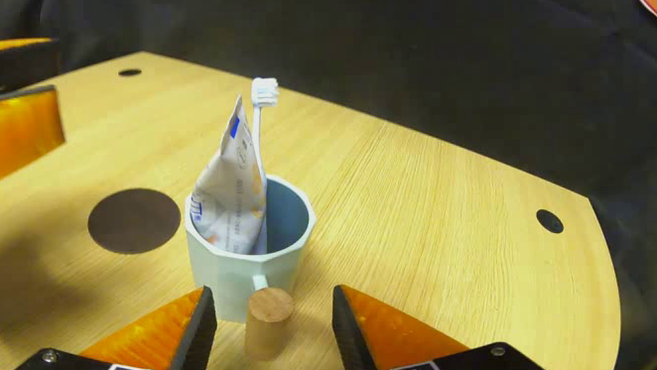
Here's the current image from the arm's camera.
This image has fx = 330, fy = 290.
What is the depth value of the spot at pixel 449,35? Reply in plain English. About 44.1 cm from the camera.
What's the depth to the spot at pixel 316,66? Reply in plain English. It's roughly 53.4 cm from the lens.
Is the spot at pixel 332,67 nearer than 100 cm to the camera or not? Yes
